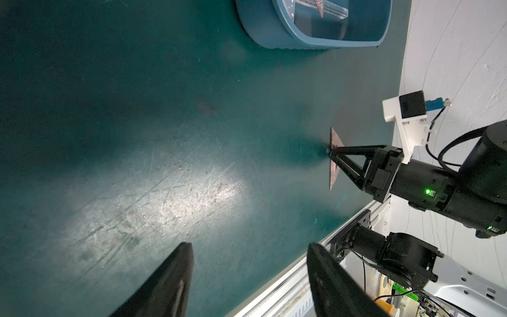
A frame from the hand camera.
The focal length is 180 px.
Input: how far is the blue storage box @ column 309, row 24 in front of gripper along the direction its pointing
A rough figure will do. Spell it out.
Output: Twenty-three centimetres.
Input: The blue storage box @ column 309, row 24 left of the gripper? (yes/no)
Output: No.
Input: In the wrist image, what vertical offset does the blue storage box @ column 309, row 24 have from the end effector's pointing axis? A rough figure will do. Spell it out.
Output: Thirteen centimetres up.
